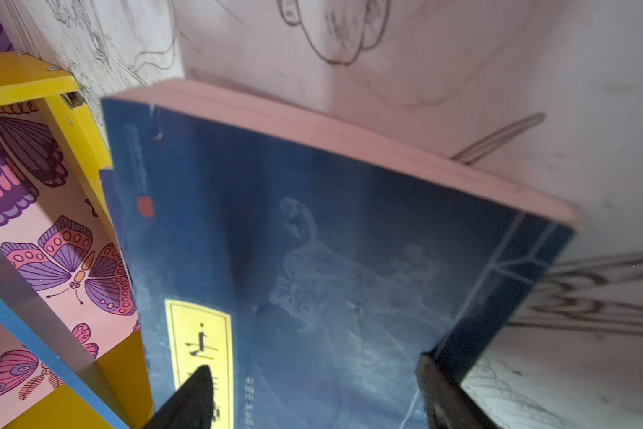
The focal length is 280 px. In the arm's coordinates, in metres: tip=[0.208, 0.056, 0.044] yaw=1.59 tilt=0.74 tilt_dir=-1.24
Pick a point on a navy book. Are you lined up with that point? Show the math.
Navy book: pixel (323, 252)
Where the gripper would land, going straight down: (341, 347)
Error right in the image ≈ -0.011 m
Error up in the image ≈ 0.035 m
Image right, in the arm's axes = (cos(yaw), sin(yaw)) = (cos(1.59), sin(1.59)) = (-0.019, 1.000)
Image up, in the arm's axes = (-sin(yaw), cos(yaw)) = (-1.000, -0.019)
Move = error right × image right + error up × image up = -0.011 × (-0.019, 1.000) + 0.035 × (-1.000, -0.019) = (-0.035, -0.012) m
Target = tip + move = (0.208, 0.056) + (-0.035, -0.012) = (0.173, 0.044) m
Length of the move = √((-0.035)² + (-0.012)²) = 0.037 m
Lined up (within 0.02 m)? 0.037 ≥ 0.02, so no
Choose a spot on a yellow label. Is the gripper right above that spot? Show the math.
Yellow label: pixel (200, 331)
Where the gripper would land, going straight down: (341, 347)
Error right in the image ≈ -0.054 m
Error up in the image ≈ -0.014 m (measured in the arm's xy plane; from this camera angle, the point appears above the landing spot)
Image right, in the arm's axes = (cos(yaw), sin(yaw)) = (cos(1.59), sin(1.59)) = (-0.019, 1.000)
Image up, in the arm's axes = (-sin(yaw), cos(yaw)) = (-1.000, -0.019)
Move = error right × image right + error up × image up = -0.054 × (-0.019, 1.000) + (-0.014) × (-1.000, -0.019) = (0.015, -0.054) m
Target = tip + move = (0.208, 0.056) + (0.015, -0.054) = (0.223, 0.002) m
Length of the move = √(0.015² + (-0.054)²) = 0.056 m
Lined up (within 0.02 m)? 0.056 ≥ 0.02, so no
